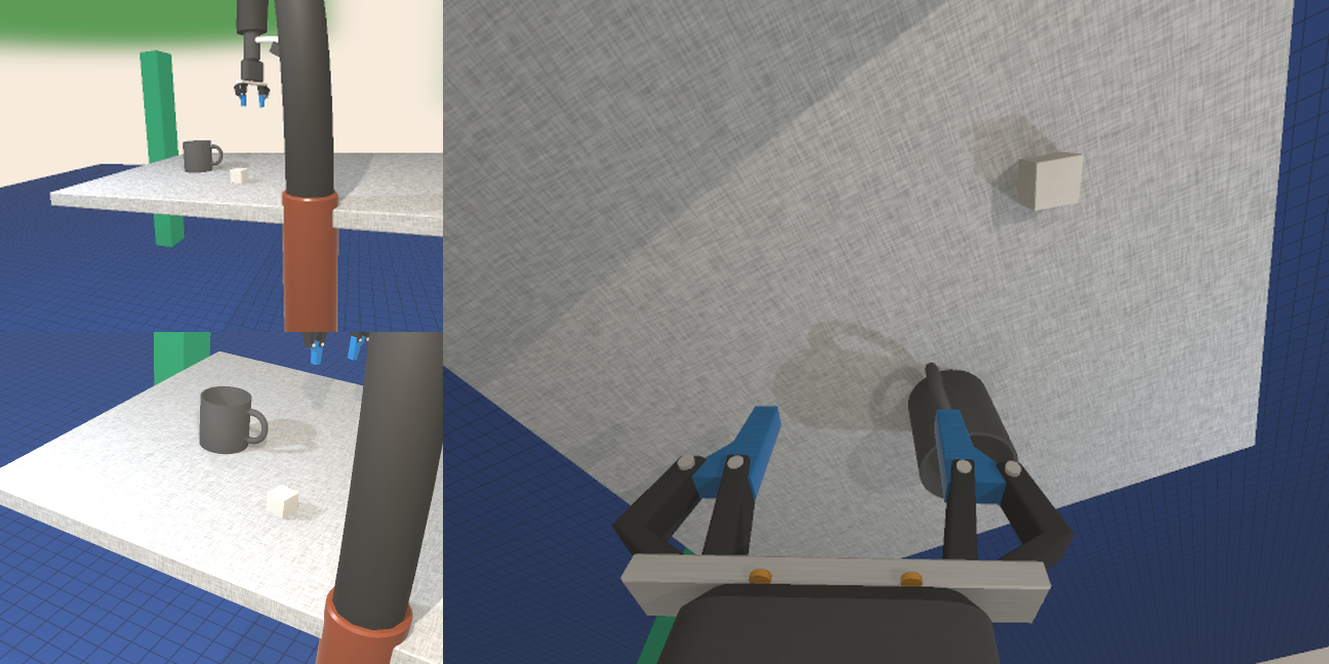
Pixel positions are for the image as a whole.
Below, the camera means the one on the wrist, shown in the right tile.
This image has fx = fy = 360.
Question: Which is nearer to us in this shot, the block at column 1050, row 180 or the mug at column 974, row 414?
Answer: The block

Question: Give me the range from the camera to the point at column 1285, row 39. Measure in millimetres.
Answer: 224 millimetres

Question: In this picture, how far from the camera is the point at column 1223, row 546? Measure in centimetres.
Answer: 196.6 centimetres

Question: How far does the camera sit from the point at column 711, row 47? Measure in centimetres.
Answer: 20.9 centimetres

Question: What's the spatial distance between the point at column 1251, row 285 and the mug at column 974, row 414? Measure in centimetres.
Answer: 26.4 centimetres

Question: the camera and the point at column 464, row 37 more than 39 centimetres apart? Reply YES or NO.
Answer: NO

